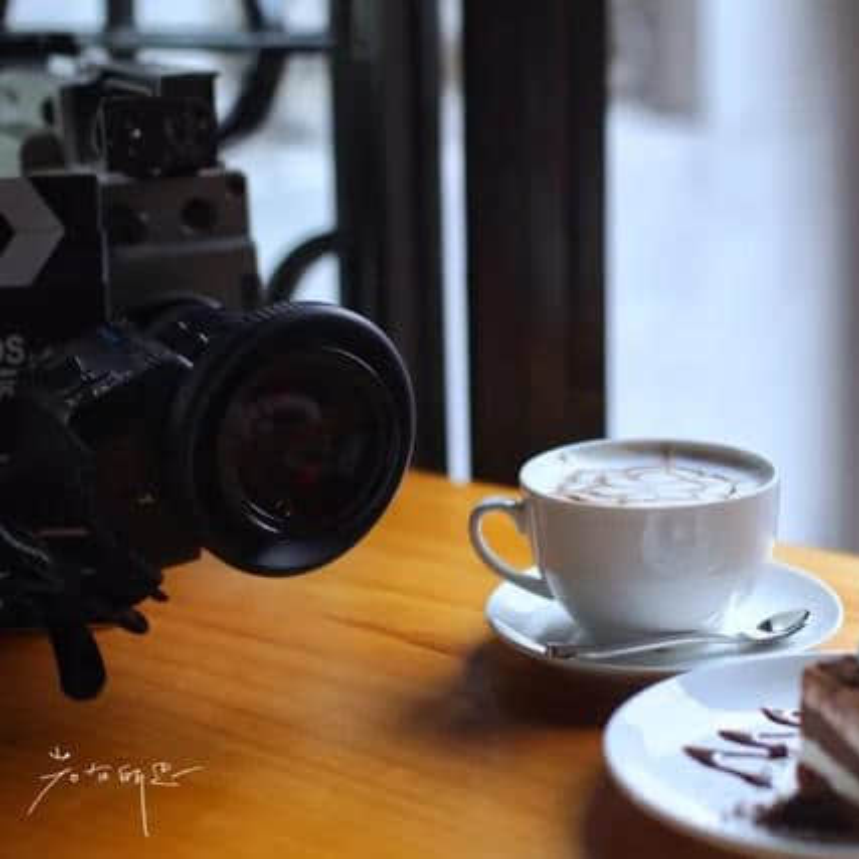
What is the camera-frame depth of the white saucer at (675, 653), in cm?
73.7
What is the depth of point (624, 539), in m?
0.687
